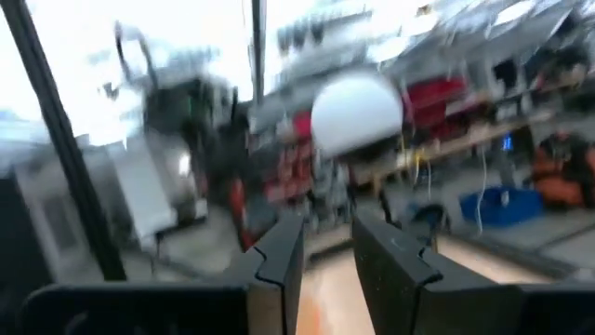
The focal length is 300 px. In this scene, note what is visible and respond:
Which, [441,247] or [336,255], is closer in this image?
[441,247]

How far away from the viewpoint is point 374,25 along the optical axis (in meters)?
4.226

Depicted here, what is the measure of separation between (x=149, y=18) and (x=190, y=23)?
39.8 centimetres

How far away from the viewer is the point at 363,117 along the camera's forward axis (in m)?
0.593

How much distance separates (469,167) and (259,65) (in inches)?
117.30

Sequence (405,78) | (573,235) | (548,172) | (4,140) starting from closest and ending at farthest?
1. (573,235)
2. (548,172)
3. (4,140)
4. (405,78)

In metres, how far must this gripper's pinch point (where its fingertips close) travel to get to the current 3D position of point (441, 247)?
0.593

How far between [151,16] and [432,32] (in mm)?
3783

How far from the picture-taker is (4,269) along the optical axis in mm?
1671

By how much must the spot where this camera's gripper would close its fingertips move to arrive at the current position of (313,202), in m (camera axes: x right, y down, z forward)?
(0.105, 0.243, 2.283)

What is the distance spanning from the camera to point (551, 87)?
4.465 meters

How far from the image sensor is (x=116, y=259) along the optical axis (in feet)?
2.209

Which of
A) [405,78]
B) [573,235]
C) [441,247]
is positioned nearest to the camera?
[441,247]

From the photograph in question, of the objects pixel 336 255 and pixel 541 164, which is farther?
pixel 541 164

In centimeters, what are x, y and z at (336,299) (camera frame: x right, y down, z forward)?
(6.8, 24.0, 55.4)

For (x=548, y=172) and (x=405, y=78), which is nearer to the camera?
(x=548, y=172)

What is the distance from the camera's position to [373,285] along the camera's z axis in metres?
0.084

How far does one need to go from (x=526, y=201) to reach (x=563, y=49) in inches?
147.19

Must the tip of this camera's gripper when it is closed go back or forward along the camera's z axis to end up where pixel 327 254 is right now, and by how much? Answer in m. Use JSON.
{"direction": "forward", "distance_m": 0.633}

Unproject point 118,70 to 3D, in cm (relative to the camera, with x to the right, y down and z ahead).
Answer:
(-194.0, -106.4, 318.7)

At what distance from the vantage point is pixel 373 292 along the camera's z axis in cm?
8.4

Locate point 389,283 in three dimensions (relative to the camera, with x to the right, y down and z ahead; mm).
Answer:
(22, 28, 73)

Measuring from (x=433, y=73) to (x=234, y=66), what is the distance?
2.869m

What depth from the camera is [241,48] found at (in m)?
3.618

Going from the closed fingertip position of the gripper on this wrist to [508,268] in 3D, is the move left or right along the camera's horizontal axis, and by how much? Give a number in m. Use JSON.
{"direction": "right", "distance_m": 0.320}

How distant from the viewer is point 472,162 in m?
3.969

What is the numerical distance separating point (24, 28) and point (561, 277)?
96.3 centimetres
